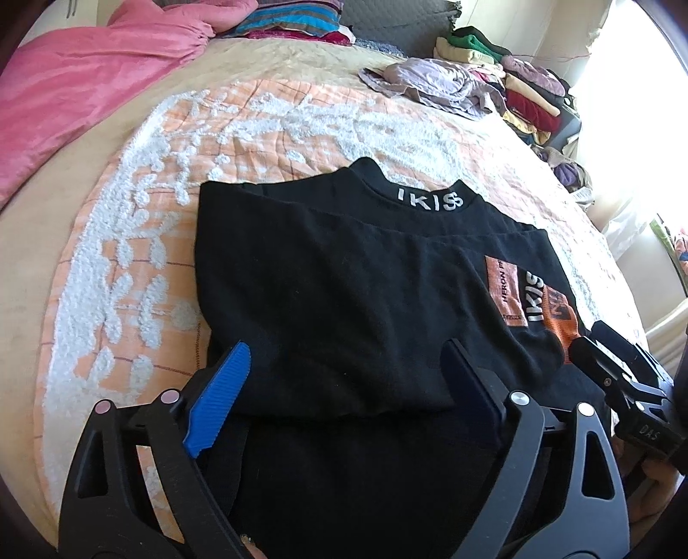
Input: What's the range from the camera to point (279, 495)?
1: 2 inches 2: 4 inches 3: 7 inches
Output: 2: 4 inches
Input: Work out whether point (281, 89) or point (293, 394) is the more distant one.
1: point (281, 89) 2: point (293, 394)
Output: 1: point (281, 89)
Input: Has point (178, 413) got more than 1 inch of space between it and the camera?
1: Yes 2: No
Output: 1: Yes
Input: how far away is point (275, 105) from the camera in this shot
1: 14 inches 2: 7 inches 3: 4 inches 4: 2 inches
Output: 1: 14 inches
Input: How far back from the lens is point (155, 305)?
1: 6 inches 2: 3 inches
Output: 1: 6 inches
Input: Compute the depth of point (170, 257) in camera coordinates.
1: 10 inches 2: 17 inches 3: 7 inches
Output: 3: 7 inches
